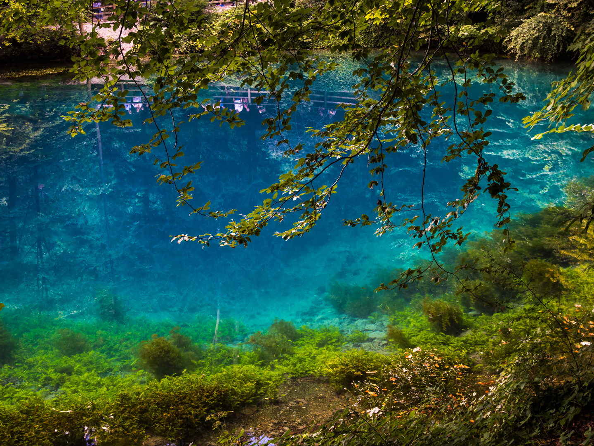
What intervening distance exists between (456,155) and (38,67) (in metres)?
24.5

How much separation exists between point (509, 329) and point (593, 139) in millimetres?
11509

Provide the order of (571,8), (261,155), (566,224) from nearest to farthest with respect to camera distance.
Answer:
(566,224) → (261,155) → (571,8)

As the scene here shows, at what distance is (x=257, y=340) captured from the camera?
20.8ft

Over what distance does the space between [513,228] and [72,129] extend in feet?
26.9

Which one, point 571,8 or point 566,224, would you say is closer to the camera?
point 566,224

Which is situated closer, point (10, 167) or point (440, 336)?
point (440, 336)

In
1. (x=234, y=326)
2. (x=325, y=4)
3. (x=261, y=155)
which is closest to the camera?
(x=325, y=4)

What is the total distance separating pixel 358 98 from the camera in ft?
10.3

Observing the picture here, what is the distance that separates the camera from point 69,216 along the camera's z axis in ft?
33.0

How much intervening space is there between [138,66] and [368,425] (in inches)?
106

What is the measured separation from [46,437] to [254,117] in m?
14.5

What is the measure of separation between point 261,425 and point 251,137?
11.9 meters

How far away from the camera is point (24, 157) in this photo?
1221 cm

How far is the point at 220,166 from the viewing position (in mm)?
13112

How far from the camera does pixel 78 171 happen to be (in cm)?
1208

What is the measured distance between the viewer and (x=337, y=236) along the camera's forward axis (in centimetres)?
976

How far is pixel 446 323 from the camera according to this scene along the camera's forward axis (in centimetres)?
600

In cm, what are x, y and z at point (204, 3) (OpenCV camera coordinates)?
(-580, -1372, 2529)

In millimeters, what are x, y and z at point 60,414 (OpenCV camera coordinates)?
(-2392, 1934, 4036)

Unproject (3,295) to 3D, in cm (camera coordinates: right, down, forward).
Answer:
(-544, 133, 738)

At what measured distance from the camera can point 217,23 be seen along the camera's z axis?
23233 millimetres

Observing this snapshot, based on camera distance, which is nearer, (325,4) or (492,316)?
(325,4)
